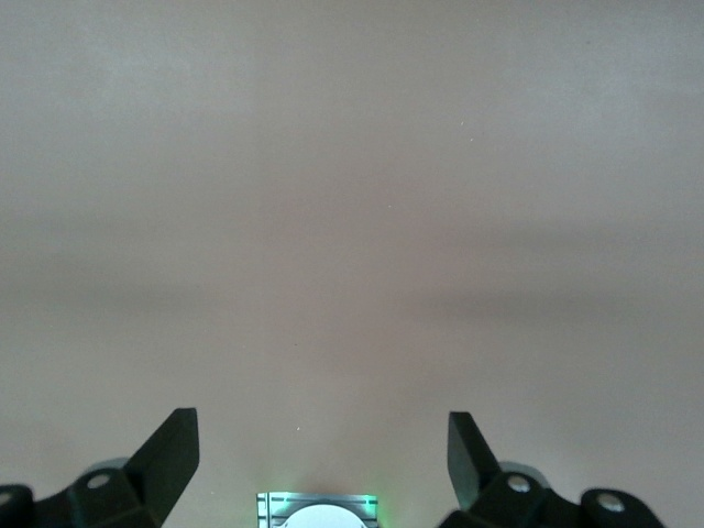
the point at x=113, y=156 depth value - 20.5 in
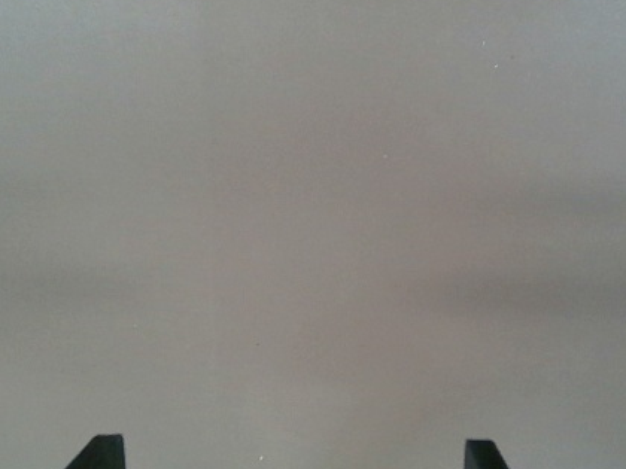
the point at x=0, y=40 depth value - 20.5 in
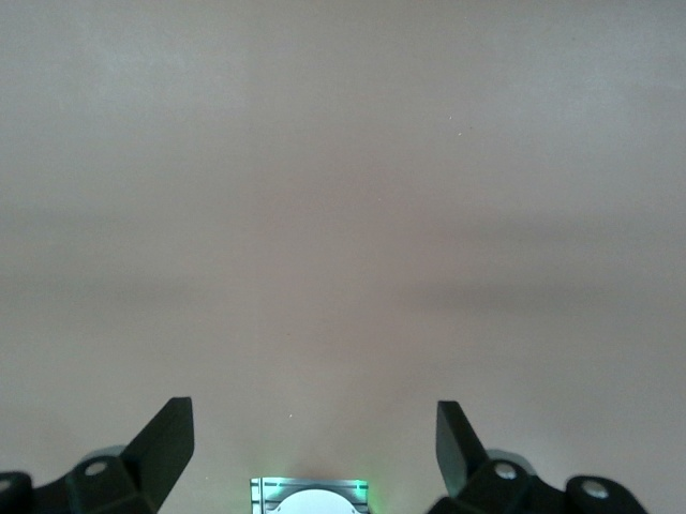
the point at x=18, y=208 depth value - 21.4 in
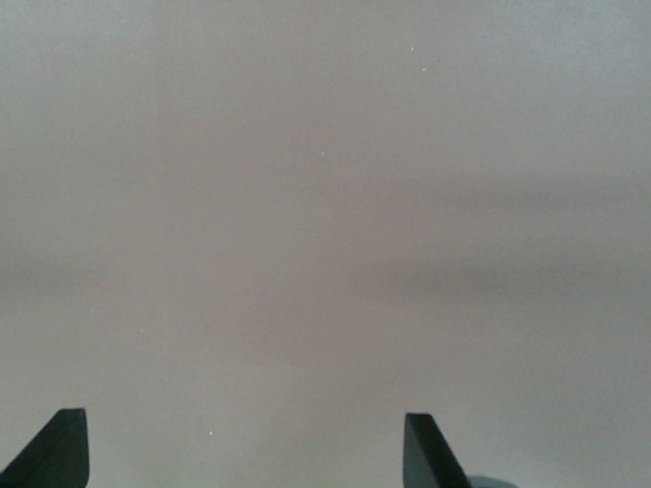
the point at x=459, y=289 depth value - 23.8 in
